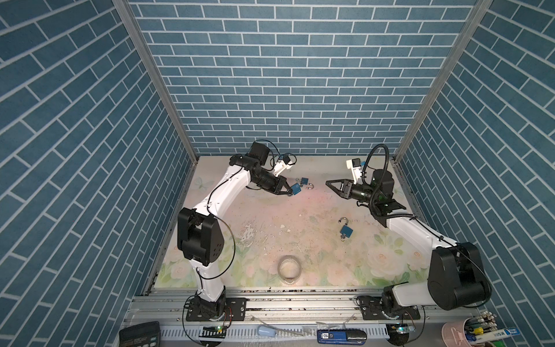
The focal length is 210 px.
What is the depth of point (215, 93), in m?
0.967
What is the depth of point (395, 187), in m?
1.113
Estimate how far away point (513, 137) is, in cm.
62.2
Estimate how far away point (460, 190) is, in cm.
82.1
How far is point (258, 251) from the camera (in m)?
0.892
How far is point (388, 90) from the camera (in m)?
0.958
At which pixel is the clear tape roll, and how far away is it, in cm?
(289, 267), 84.8 cm
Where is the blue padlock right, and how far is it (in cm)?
(345, 231), 94.2 cm
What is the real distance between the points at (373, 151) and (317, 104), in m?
0.430
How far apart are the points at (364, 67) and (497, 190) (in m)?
0.640
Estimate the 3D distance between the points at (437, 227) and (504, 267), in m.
0.306
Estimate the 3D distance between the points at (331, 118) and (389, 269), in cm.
72.3
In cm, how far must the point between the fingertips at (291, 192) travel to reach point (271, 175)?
12.1
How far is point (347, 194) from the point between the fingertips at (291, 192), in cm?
21.2
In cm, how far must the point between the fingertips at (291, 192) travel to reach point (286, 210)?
22.4
